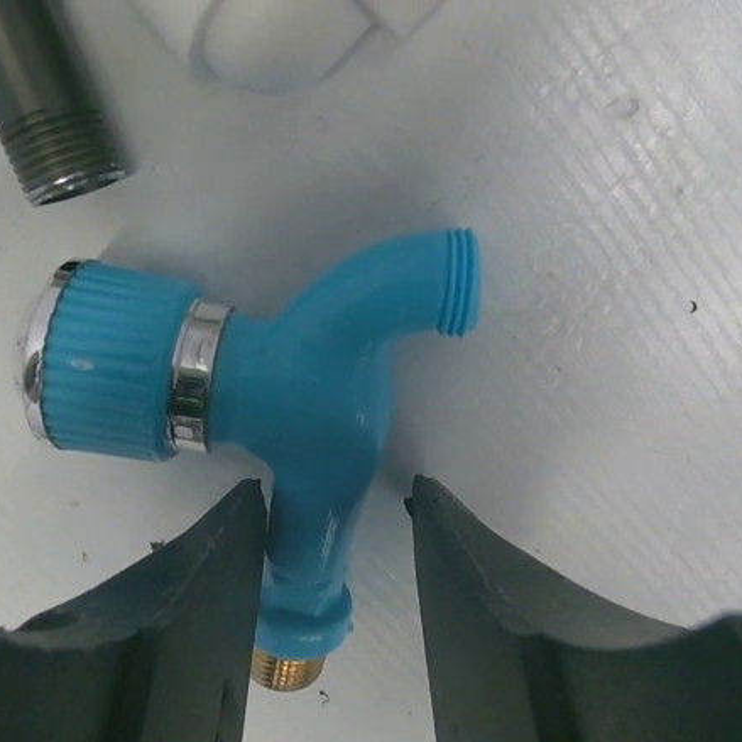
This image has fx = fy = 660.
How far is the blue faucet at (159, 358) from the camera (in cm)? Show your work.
Physical span ≈ 7.0 cm
Edges: (38, 308), (383, 451)
Span in the image = √((383 - 38)² + (451 - 308)²) = 373 px
Depth = focal length · physical span / span in the image = 660 · 7.0 / 373 = 12.4 cm
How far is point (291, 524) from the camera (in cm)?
13.6
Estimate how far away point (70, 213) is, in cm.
14.8
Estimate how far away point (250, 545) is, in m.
0.123
